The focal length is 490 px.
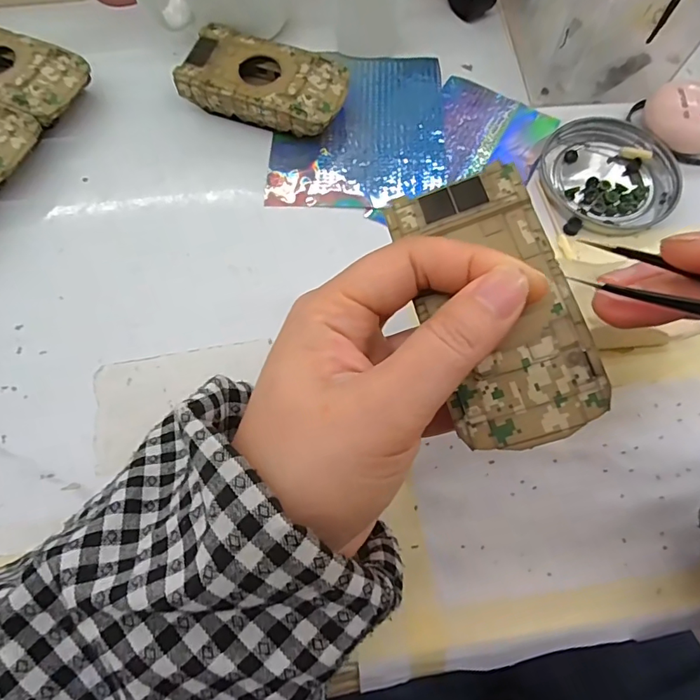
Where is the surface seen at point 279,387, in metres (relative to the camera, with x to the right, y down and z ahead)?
(-0.021, 0.011, 0.147)

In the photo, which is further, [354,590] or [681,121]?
[681,121]

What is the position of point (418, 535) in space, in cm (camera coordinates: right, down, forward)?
(3.1, 8.4, 22.1)

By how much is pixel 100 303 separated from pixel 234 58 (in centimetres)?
16.5

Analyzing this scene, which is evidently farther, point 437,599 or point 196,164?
point 196,164

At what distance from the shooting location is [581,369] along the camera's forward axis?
0.510ft

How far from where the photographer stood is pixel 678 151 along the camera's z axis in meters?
0.296

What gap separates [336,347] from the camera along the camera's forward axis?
0.501ft

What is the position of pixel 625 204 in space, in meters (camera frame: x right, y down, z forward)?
(0.162, -0.085, 0.288)

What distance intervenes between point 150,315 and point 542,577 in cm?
23.1

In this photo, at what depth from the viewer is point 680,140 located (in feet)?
0.956

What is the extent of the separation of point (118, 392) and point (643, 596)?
0.260 m

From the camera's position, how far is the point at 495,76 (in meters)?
0.323

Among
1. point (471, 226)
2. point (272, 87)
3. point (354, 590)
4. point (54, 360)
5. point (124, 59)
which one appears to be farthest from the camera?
point (124, 59)

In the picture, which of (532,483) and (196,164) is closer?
(532,483)

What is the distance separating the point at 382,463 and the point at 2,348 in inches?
8.78

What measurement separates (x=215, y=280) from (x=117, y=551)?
0.163 m

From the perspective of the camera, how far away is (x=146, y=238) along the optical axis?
11.05 inches

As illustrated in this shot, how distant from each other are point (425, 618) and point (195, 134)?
0.296 meters

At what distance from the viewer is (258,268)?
0.272 meters

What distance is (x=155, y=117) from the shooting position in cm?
30.6

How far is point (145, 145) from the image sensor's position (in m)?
0.302

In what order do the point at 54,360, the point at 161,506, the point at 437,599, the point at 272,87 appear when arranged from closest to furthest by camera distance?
the point at 161,506, the point at 437,599, the point at 54,360, the point at 272,87
